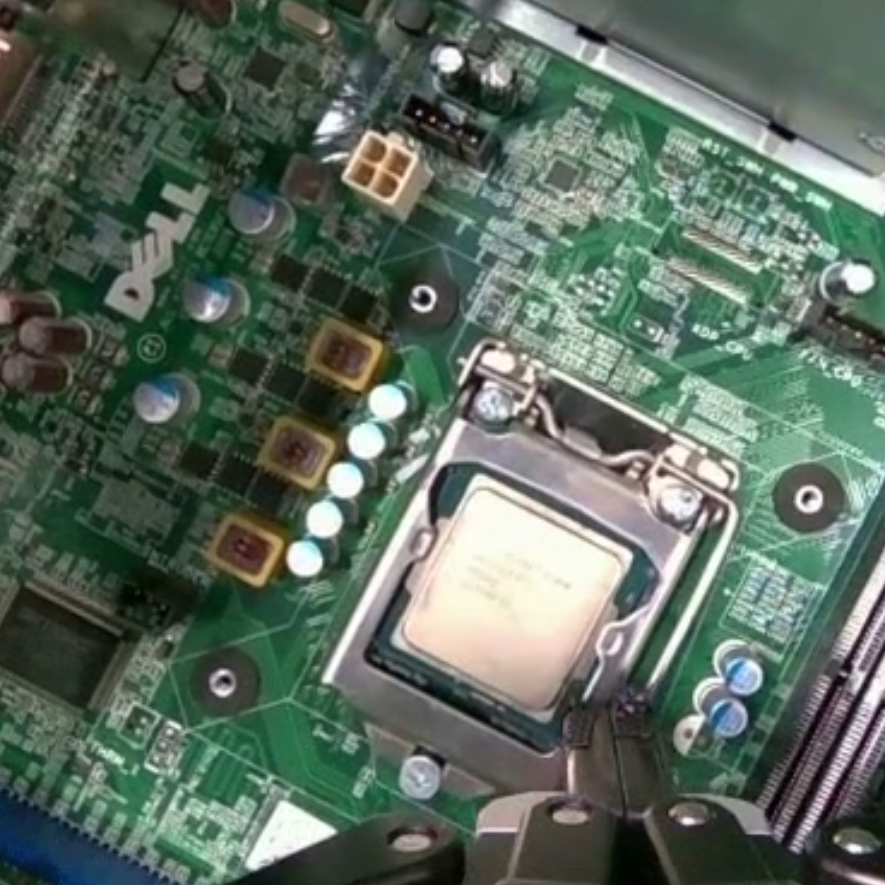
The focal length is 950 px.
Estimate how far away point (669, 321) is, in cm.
16.6
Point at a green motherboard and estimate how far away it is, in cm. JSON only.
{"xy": [614, 244], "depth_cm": 16.7}
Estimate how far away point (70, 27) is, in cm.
14.8
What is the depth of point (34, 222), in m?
0.168
